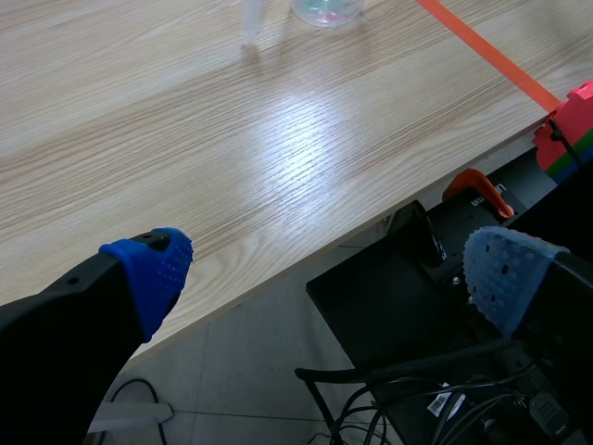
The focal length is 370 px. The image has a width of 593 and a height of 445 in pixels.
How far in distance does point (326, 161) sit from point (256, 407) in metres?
0.82

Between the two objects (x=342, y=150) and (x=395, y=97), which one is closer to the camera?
(x=342, y=150)

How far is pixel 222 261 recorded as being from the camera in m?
0.26

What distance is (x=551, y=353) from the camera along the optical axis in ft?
0.26

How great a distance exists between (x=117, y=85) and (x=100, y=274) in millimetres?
309

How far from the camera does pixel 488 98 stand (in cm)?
32.5

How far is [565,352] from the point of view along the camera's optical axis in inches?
2.97

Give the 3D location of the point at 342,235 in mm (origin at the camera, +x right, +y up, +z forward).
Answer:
(31, -5, 266)

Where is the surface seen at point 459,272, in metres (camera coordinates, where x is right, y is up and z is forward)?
(0.210, -0.056, 0.477)

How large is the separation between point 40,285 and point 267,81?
24.3 cm

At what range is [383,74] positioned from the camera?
1.101 feet

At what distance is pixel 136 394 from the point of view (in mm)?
938

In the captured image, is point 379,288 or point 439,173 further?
point 379,288

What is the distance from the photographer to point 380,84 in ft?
1.08

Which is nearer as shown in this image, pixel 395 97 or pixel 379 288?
pixel 395 97

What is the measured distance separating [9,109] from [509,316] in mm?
397

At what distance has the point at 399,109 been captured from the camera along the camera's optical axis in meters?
0.32

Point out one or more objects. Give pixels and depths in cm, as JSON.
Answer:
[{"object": "table", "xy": [232, 138], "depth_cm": 30.2}]
